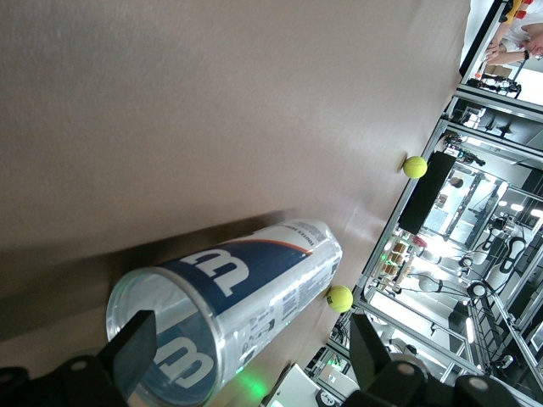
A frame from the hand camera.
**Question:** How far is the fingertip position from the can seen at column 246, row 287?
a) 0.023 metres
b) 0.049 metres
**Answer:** a)

